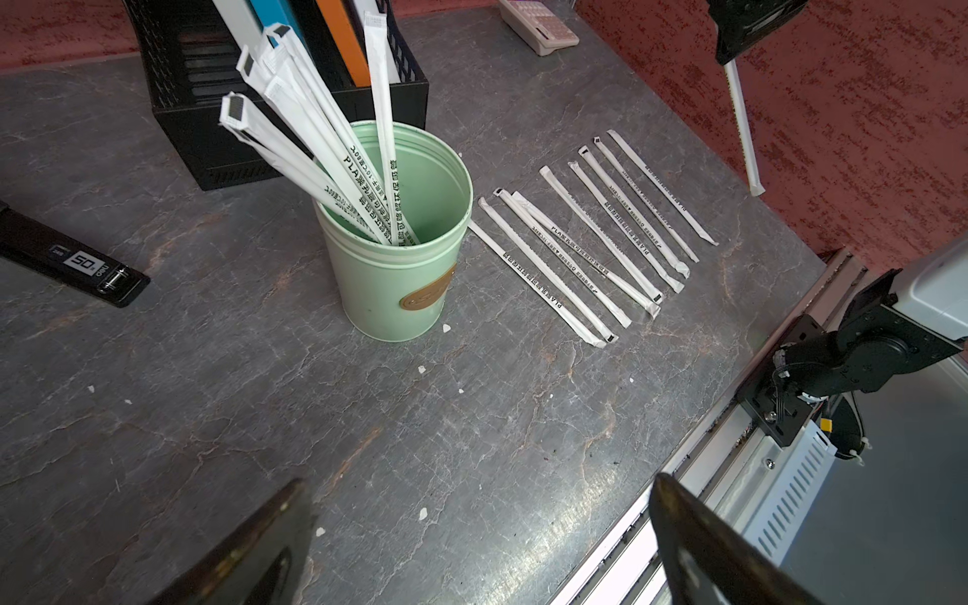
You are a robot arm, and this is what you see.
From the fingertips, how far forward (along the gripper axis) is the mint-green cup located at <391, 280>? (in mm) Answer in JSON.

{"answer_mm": 152}

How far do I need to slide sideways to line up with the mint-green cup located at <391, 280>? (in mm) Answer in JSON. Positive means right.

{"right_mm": -61}

